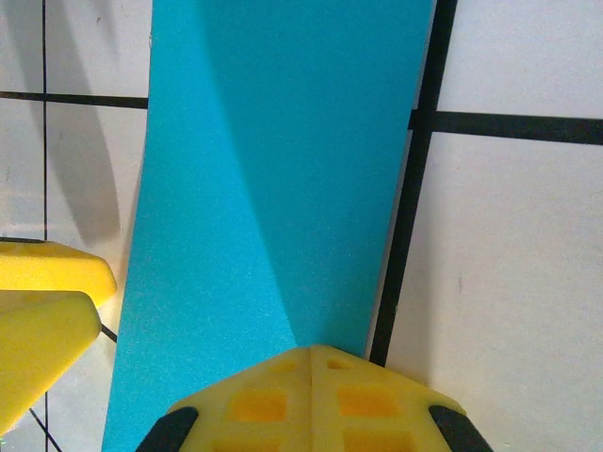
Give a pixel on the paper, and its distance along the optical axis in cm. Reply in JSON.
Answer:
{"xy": [273, 169], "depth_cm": 9.8}

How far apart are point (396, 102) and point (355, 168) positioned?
16 mm

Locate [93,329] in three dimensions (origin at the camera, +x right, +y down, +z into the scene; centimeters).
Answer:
(-6.4, 3.1, 11.4)

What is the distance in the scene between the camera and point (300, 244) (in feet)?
0.309

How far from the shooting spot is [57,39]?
0.173m

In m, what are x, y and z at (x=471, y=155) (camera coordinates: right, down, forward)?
(0.032, -0.014, 0.069)

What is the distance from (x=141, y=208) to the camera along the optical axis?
0.138m

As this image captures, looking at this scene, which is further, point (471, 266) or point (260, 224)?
point (260, 224)

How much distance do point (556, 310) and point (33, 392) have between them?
0.123 meters

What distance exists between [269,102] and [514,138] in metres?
0.058

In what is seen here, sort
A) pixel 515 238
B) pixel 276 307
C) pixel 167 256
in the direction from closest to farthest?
pixel 515 238, pixel 276 307, pixel 167 256

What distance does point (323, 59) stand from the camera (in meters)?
0.086

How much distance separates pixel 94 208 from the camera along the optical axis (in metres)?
0.164

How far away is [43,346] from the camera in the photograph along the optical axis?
100 millimetres

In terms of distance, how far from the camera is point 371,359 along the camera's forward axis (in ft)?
0.280

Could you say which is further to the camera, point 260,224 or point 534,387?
point 260,224

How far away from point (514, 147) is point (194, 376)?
0.115 metres

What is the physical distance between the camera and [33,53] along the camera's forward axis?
19.2 cm
